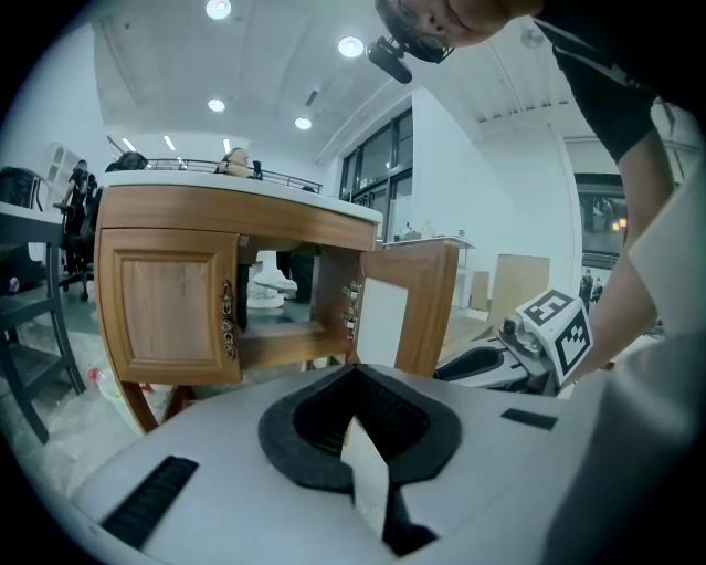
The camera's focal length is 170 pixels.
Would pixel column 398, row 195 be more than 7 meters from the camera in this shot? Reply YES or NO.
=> NO
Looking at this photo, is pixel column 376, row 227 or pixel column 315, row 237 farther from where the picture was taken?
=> pixel column 376, row 227
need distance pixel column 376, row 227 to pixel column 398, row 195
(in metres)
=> approx. 3.68 meters
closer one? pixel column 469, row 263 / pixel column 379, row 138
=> pixel column 469, row 263
